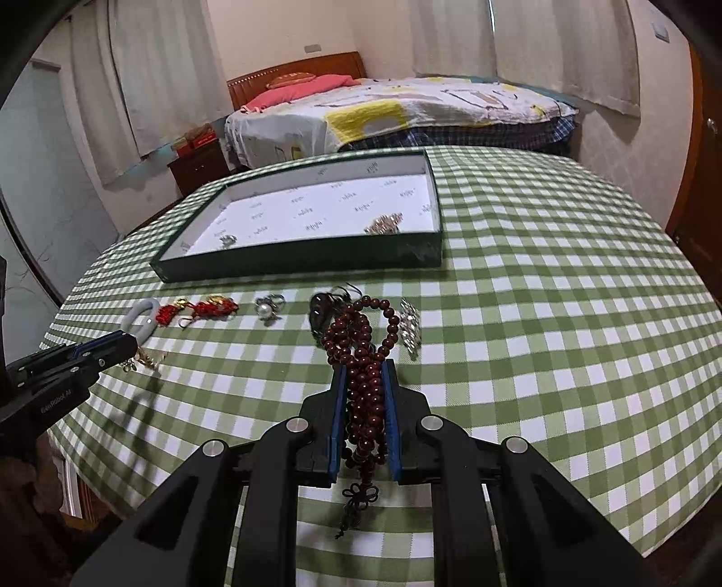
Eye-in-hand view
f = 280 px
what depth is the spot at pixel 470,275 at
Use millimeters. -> about 211 mm
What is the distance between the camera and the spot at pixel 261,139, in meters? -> about 1.001 m
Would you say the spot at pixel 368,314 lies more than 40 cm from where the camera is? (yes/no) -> no
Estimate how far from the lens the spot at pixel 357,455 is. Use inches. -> about 3.9 in
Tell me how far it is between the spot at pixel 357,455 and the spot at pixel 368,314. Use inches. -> about 4.5 in
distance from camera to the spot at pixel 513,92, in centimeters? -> about 90.9 cm
